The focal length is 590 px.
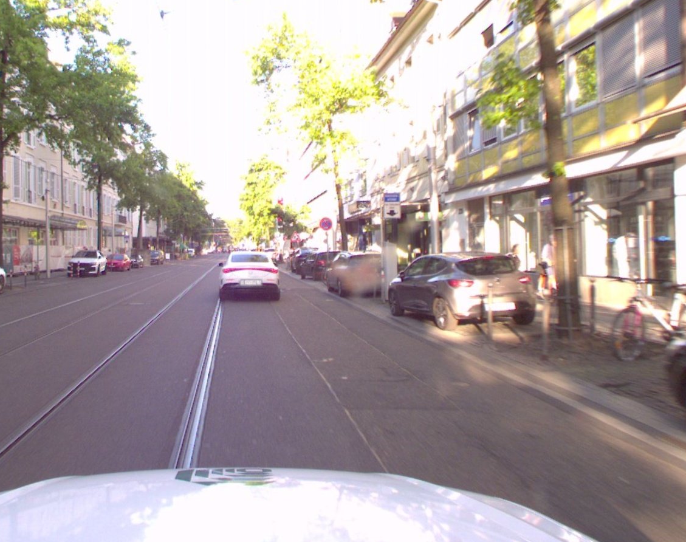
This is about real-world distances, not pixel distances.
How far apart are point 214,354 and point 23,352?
10.0 feet

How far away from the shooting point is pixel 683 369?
5765 mm

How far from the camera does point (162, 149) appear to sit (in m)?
59.2

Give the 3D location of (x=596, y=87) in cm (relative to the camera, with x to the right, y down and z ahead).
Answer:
(571, -430, 1529)

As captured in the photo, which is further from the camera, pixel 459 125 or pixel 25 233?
pixel 25 233

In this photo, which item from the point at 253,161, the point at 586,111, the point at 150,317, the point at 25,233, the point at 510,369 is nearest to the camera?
the point at 510,369

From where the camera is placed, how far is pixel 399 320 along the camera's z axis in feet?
44.4

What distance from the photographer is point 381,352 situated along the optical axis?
9.11 meters

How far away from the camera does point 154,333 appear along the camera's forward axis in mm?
10611

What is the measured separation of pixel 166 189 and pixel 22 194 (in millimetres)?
21628

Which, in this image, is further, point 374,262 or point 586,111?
point 374,262

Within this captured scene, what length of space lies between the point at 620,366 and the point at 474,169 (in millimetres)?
14927

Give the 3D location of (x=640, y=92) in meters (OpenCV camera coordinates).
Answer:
(6.01, -3.76, 13.91)

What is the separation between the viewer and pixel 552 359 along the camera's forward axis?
8541 millimetres

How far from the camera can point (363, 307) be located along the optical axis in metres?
16.0

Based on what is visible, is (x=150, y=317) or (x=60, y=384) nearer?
(x=60, y=384)

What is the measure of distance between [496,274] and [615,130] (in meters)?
5.53

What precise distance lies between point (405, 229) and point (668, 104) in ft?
70.4

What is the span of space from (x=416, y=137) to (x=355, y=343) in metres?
20.3

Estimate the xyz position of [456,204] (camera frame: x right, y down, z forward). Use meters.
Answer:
(4.06, -2.59, 24.27)

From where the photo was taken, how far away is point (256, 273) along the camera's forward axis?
16.5 metres

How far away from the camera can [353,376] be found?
7.38 metres

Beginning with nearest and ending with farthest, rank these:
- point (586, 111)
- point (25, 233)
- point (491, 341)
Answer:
1. point (491, 341)
2. point (586, 111)
3. point (25, 233)
